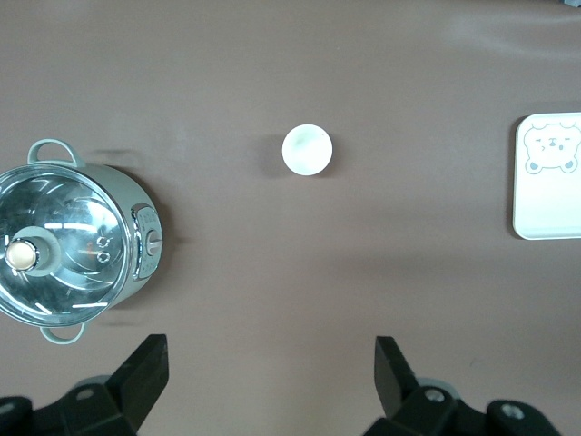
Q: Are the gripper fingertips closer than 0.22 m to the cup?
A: Nope.
